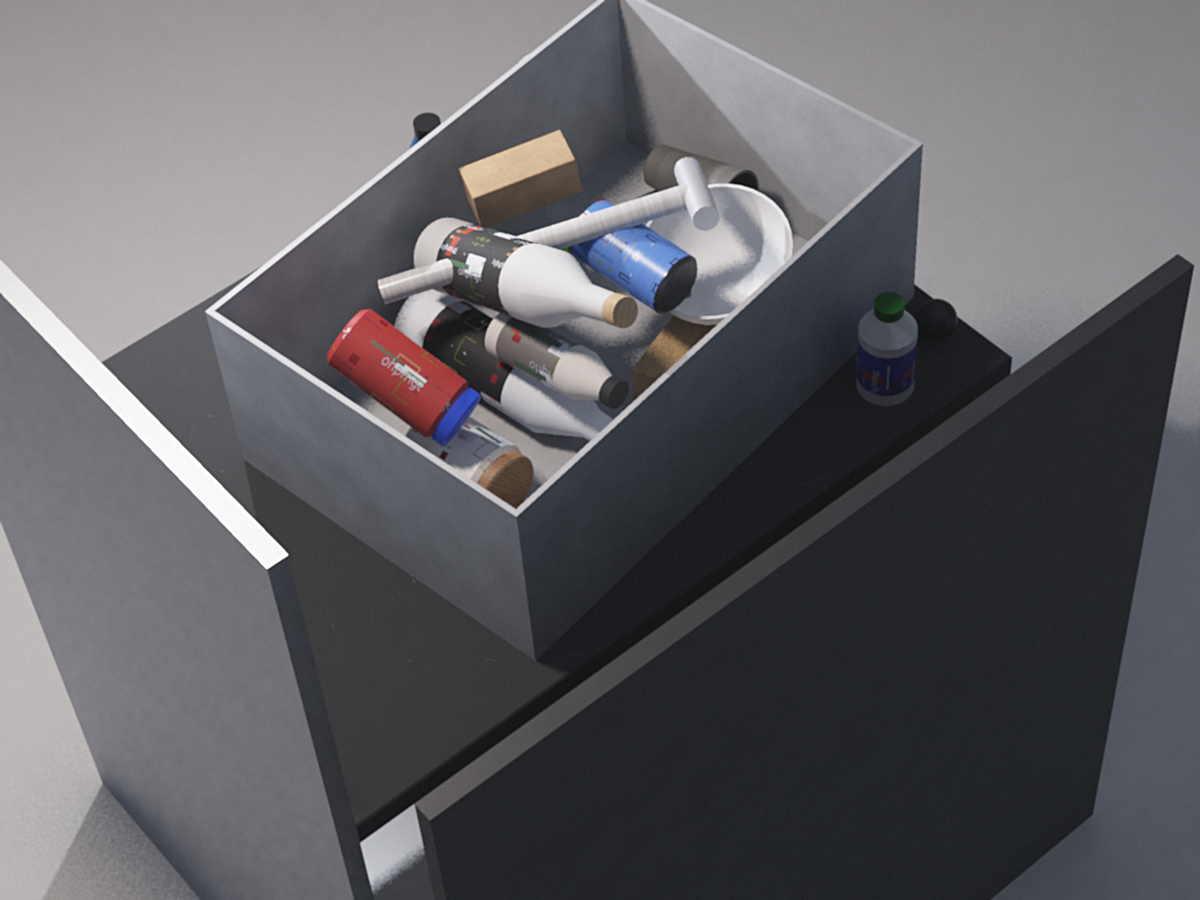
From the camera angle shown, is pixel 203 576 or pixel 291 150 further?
pixel 291 150

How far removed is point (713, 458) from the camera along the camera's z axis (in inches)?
95.09

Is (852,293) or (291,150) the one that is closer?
(852,293)

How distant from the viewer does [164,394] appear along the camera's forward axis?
101.30 inches

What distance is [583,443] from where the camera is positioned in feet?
8.184

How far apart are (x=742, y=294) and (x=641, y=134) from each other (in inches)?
12.40

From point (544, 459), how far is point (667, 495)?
0.166 m

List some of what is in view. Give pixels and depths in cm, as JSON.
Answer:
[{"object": "bottle", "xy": [488, 374], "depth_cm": 247.9}]

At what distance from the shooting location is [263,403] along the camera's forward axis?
2385 millimetres

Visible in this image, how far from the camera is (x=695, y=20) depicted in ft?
12.916

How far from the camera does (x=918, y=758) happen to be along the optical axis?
249.2cm

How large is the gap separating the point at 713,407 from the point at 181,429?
57.0 cm

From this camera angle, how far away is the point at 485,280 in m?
2.392

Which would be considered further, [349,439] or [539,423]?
[539,423]

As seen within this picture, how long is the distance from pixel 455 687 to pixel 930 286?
1439 millimetres

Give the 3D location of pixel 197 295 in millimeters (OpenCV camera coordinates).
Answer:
(-589, -226, 3605)

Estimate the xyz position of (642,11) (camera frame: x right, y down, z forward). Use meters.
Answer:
(0.045, -0.463, 2.603)

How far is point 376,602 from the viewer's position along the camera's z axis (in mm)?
2384
